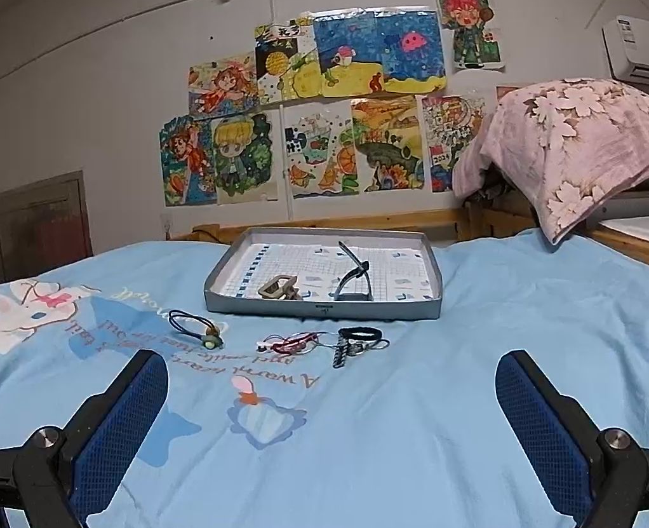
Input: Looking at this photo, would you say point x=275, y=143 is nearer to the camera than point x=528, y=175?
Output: No.
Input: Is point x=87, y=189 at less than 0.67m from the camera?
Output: No.
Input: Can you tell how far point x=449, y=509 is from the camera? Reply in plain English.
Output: The distance between the lens and point x=449, y=509 is 0.19m.
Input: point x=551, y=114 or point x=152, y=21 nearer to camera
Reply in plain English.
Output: Looking at point x=551, y=114 and point x=152, y=21, the camera sits closer to point x=551, y=114.
